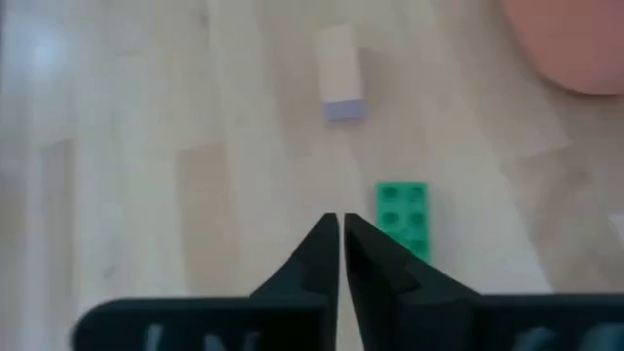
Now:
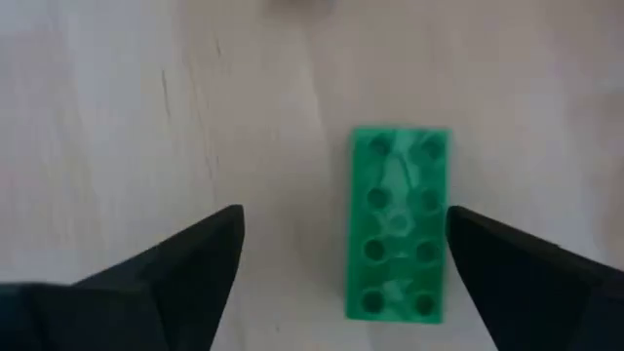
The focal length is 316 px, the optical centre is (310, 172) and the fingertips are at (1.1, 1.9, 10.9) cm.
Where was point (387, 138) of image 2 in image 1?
[395, 188]
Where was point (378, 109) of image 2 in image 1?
[389, 172]
